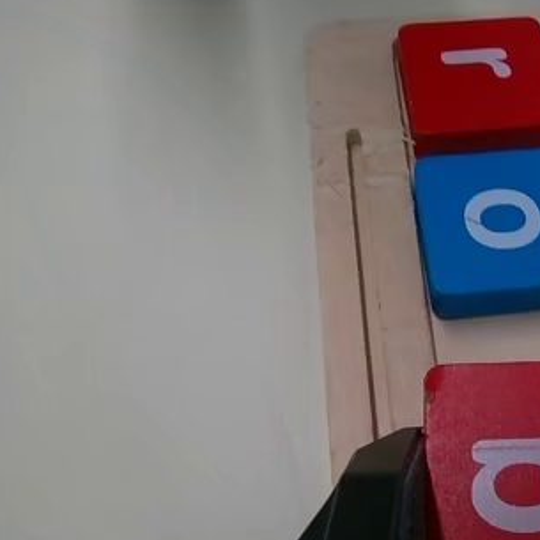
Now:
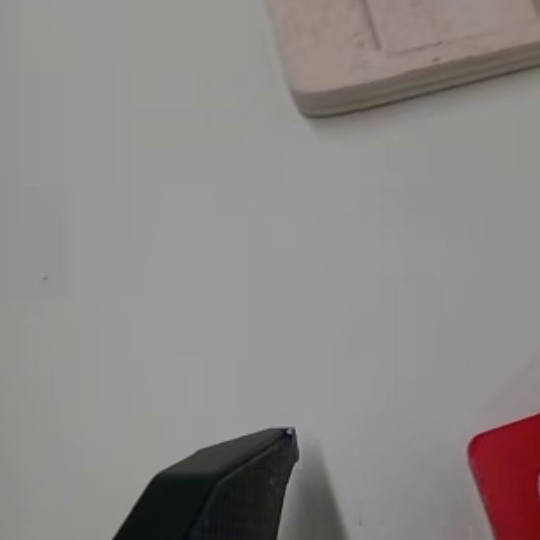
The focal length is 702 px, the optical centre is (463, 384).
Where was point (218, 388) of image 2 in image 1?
out of view
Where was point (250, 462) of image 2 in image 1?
on the gripper
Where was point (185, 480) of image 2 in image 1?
on the gripper
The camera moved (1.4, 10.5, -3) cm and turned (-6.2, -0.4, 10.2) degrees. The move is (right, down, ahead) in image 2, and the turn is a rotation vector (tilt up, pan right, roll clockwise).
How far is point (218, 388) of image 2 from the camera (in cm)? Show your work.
Match in image 1: out of view, so can't triangulate
Estimated depth ≈ 12.4 cm
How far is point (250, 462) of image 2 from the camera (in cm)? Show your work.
Match in image 1: it moves with the camera, so can't triangulate
Estimated depth ≈ 8.4 cm
